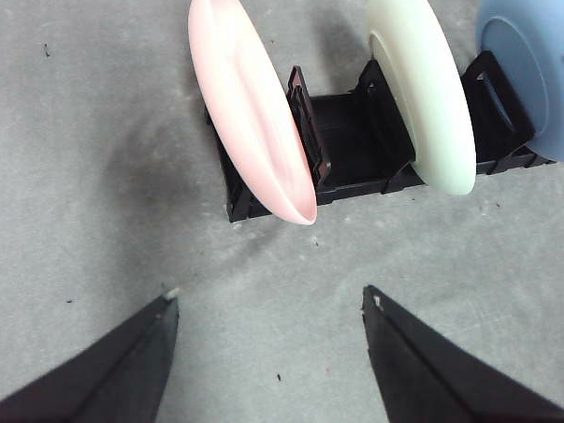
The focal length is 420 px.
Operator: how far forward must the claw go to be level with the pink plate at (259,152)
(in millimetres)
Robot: about 145 mm
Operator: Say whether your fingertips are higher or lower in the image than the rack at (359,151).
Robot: lower
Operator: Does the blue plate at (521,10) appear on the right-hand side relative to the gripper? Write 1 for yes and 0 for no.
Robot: 1
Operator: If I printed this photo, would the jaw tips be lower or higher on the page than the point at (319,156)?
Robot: lower
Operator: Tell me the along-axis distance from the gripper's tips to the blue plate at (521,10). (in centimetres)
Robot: about 29.4 cm
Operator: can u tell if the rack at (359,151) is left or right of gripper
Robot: right
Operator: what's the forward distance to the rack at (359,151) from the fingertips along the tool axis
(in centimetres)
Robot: about 32.9 cm
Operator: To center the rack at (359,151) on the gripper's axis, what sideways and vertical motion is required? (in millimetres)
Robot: 91 mm to the right / 38 mm down
